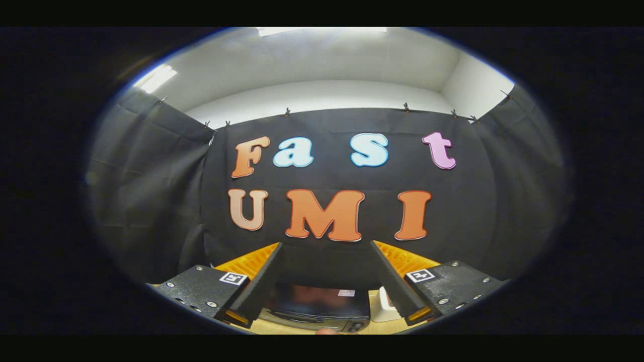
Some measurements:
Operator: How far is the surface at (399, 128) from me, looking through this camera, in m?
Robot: ~0.740 m
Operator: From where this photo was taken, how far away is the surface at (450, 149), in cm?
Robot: ~66.0 cm
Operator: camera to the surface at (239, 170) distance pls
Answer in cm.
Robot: ~88.4 cm
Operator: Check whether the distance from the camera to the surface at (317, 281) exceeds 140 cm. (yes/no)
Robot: no
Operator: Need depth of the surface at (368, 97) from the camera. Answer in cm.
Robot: ~142.9 cm
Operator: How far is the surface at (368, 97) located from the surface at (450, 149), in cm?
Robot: ~116.2 cm
